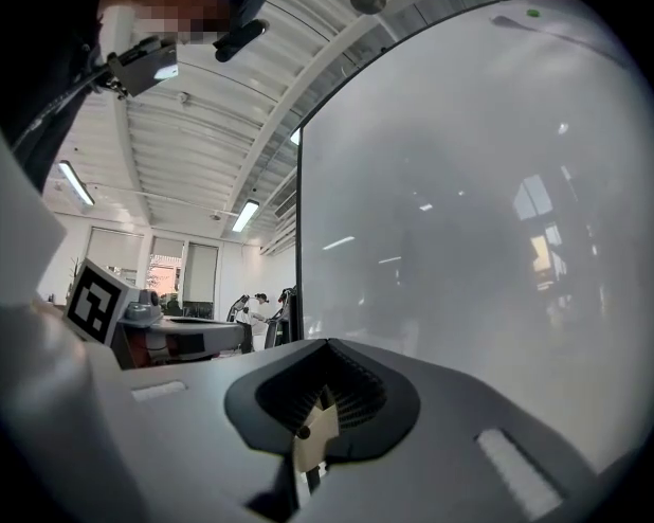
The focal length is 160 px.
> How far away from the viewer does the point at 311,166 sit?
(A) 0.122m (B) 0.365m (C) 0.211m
B
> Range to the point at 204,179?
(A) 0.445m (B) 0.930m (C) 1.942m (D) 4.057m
C
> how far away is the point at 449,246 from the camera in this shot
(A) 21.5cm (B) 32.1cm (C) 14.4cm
C
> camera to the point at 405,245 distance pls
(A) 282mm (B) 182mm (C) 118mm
B
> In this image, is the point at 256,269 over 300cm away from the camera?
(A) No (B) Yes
B
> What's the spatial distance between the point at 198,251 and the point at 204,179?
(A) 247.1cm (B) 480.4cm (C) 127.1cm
A
